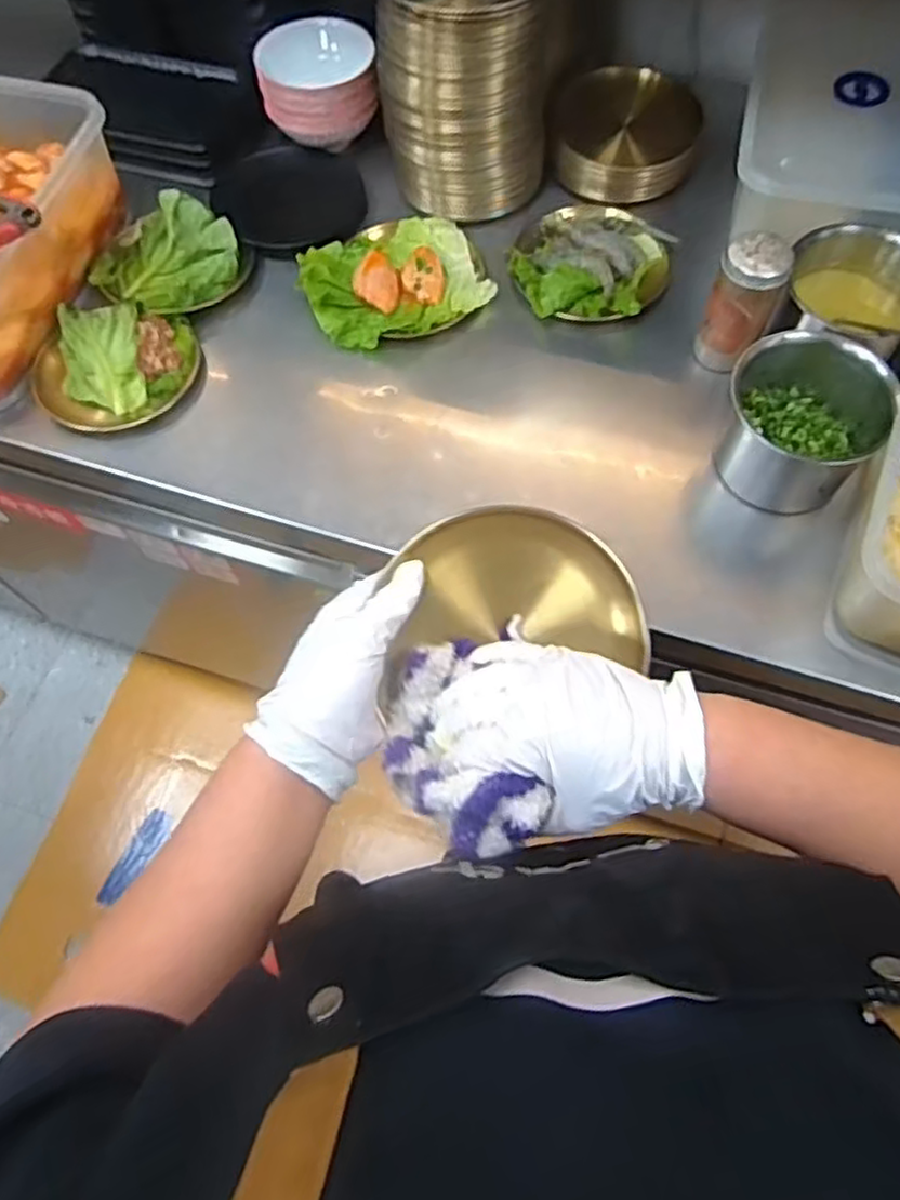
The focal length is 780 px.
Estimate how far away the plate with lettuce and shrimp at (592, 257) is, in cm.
84.8
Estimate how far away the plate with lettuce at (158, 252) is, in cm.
85.2
